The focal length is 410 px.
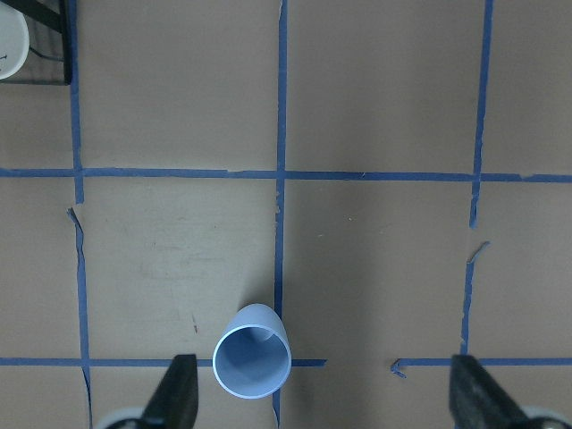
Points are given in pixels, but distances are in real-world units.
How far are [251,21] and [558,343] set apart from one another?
559 millimetres

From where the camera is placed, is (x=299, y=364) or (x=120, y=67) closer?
(x=120, y=67)

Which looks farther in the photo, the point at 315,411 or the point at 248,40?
the point at 315,411

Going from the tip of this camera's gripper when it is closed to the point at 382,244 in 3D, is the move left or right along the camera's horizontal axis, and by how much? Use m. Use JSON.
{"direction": "right", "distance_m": 0.104}

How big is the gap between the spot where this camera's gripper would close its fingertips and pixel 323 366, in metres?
0.398

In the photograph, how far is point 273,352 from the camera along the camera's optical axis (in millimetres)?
488

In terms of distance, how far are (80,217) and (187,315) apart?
0.175 metres

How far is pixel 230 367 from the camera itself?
1.490 feet

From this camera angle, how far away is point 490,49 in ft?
1.614

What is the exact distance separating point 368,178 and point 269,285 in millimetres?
180

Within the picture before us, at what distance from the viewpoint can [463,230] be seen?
517 mm

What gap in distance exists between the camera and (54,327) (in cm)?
51.4

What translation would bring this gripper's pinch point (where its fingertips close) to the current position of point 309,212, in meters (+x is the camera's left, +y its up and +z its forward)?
(-0.014, 0.062, 0.348)

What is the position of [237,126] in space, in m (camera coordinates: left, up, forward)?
(0.061, 0.107, 0.493)

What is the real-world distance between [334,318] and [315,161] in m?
0.199

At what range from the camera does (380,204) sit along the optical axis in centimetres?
50.9

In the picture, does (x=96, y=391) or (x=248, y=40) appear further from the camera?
(x=96, y=391)

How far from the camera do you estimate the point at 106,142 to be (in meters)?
0.490

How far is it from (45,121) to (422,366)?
1.814ft

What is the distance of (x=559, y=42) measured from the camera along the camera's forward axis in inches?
19.43

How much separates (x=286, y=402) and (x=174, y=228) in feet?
0.874

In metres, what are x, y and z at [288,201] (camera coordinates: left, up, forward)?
(0.000, 0.018, 0.505)

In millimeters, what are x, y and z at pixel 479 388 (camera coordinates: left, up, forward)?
(-57, -51, 123)

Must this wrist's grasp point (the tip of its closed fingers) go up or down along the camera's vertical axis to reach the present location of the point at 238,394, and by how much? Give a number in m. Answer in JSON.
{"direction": "down", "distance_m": 0.125}

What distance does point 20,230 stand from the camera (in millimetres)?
498
